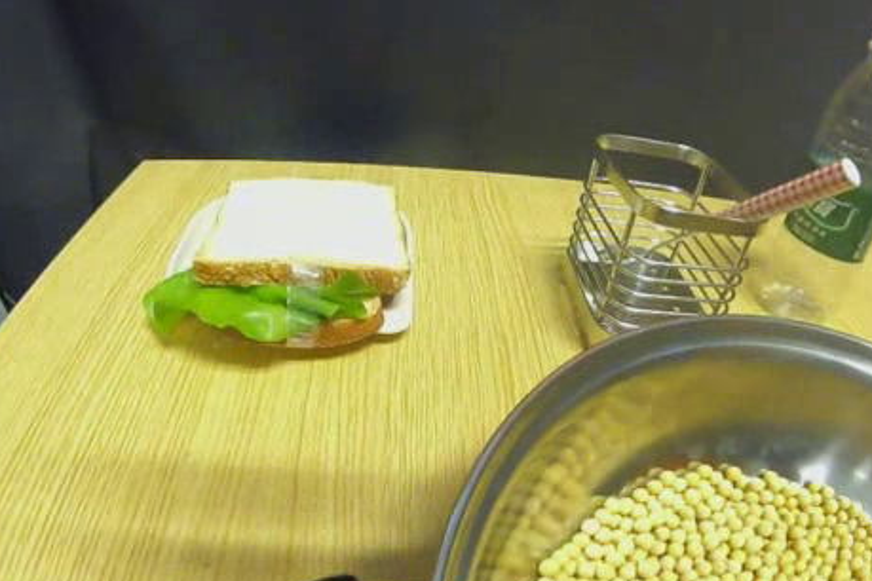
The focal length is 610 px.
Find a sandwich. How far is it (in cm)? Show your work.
Pixel: (297, 272)
Endpoints: (194, 258), (408, 267)
Apparent span = sqrt((408 - 194)**2 + (267 - 258)**2) = 214 px
True span ~ 10.2 cm
Depth = focal length * true span / apparent span = 610 * 10.2 / 214 = 29.1 cm
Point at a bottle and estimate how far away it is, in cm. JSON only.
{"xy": [821, 238], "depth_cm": 30.7}
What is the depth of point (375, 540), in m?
0.215
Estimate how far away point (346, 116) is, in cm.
56.1
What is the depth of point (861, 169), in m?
0.267
